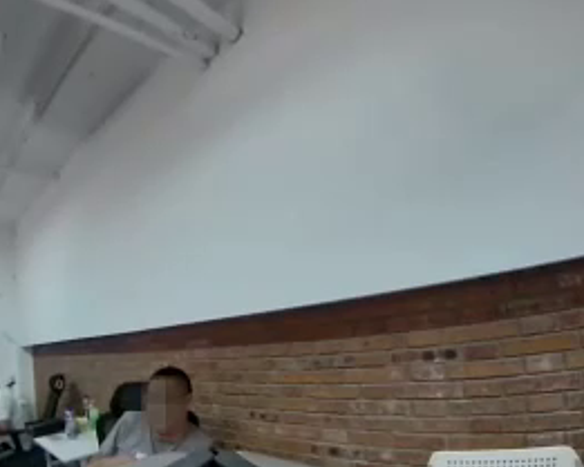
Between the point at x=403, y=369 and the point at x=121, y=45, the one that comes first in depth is the point at x=403, y=369.
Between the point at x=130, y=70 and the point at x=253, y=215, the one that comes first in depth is the point at x=253, y=215.
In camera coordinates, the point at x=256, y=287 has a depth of 1.3 m.
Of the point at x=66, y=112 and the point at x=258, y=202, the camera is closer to the point at x=258, y=202.
